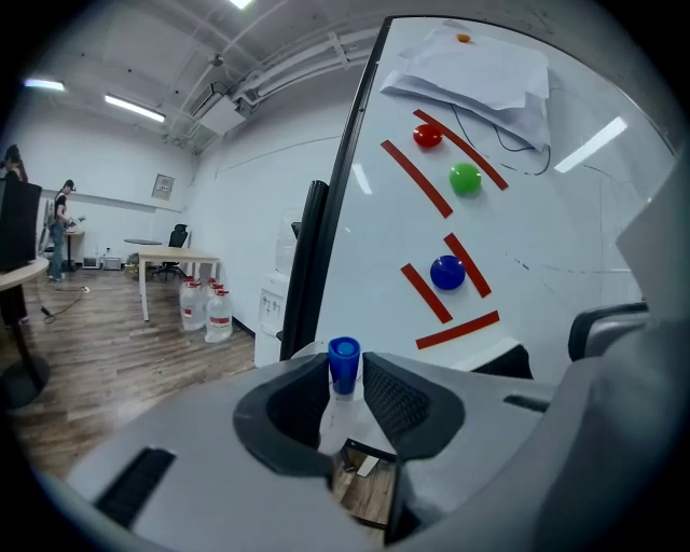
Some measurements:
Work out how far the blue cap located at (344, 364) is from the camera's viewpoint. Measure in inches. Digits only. 4.0
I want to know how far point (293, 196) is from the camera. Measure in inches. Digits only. 54.2
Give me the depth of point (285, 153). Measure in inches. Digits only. 57.3
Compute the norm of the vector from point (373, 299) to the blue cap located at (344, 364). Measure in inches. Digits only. 2.8
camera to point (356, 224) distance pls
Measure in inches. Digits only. 6.3
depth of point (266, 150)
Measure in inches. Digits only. 62.3
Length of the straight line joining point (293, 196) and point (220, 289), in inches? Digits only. 49.1
